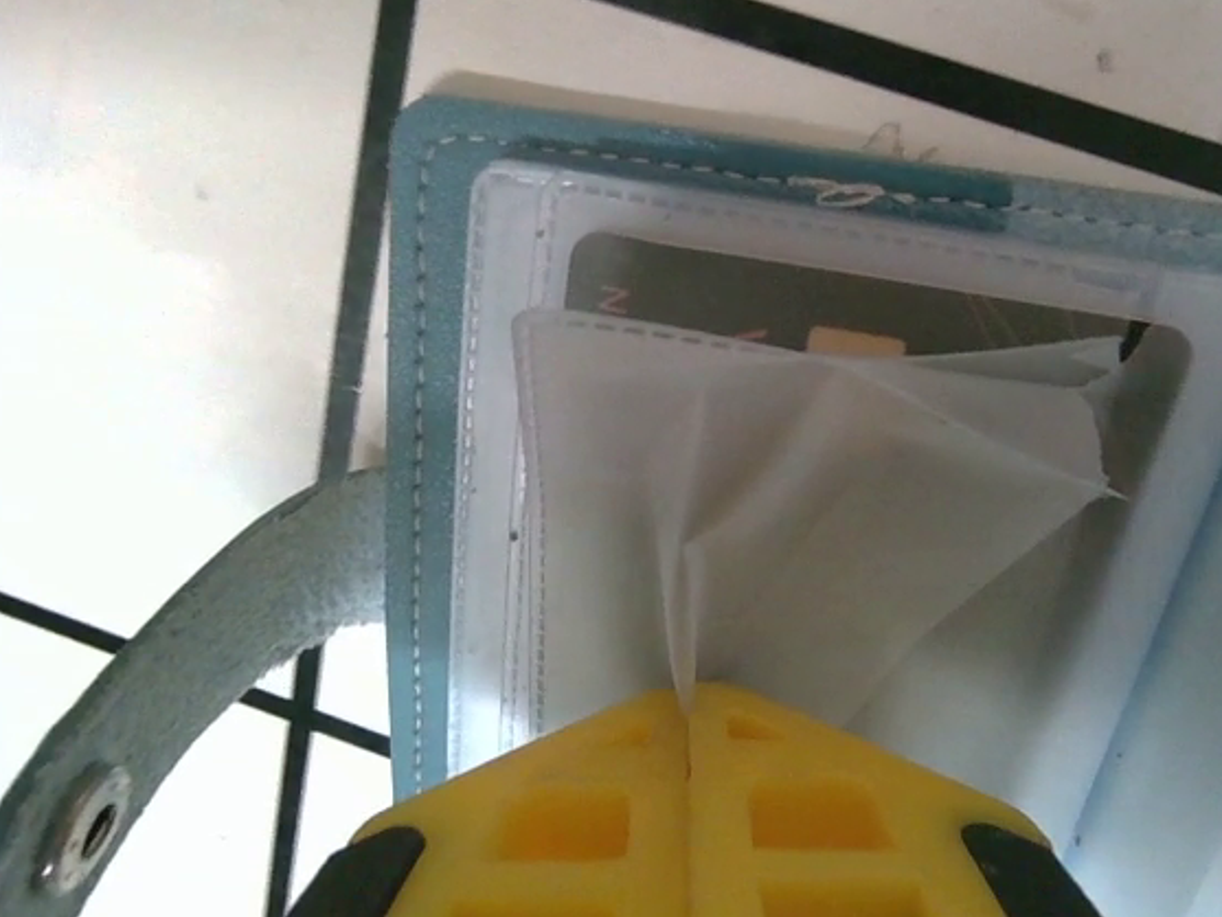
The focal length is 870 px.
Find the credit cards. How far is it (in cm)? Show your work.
Position in the image: (692, 288)
Endpoints: (571, 271), (1026, 344)
Span in pixels = sqrt((1026 - 571)^2 + (344 - 271)^2) = 461 px
Physical span: about 4.4 cm
Distance from the camera = focal length * physical span / span in pixels = 870 * 4.4 / 461 = 8.3 cm
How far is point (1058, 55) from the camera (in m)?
0.074
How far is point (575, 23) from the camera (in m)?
0.080
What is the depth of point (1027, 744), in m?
0.097
